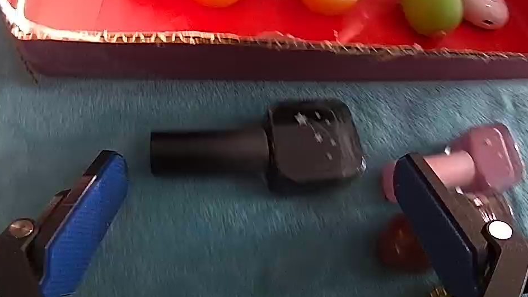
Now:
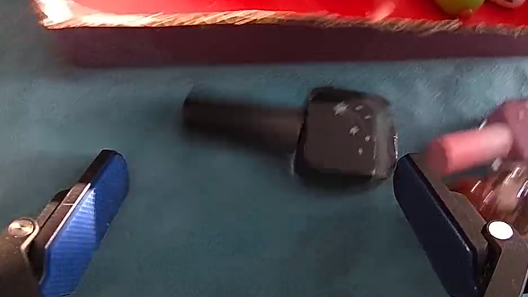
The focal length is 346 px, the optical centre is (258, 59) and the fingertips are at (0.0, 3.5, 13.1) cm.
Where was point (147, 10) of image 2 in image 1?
[110, 24]
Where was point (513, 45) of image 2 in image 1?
[487, 69]
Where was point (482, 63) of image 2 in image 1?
[454, 86]
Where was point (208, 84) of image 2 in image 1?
[168, 97]
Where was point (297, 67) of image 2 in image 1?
[256, 85]
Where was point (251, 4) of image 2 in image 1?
[217, 20]
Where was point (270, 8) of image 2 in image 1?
[234, 25]
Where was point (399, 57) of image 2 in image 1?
[362, 79]
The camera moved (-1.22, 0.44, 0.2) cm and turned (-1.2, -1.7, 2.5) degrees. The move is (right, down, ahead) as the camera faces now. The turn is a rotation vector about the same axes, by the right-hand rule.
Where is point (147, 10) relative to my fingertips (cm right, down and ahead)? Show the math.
Match in image 1: (110, 24)
Lens distortion: too large to triangulate
Estimated depth ≈ 14.0 cm
Right of the camera ≈ -4.7 cm
Down from the camera ≈ -2.1 cm
Offset = (right, down, depth) − fingertips = (-4.7, -2.1, 14.0) − (0.0, 3.5, 13.1) = (-4.7, -5.6, 0.9) cm
Would the fingertips close on that exact spot? no
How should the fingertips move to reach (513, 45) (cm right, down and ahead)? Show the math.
Match in image 1: (487, 69)
Lens distortion: too large to triangulate
Estimated depth ≈ 15.0 cm
Right of the camera ≈ 13.8 cm
Down from the camera ≈ -0.8 cm
Offset = (right, down, depth) − fingertips = (13.8, -0.8, 15.0) − (0.0, 3.5, 13.1) = (13.8, -4.3, 1.9) cm
Would the fingertips close on that exact spot? no
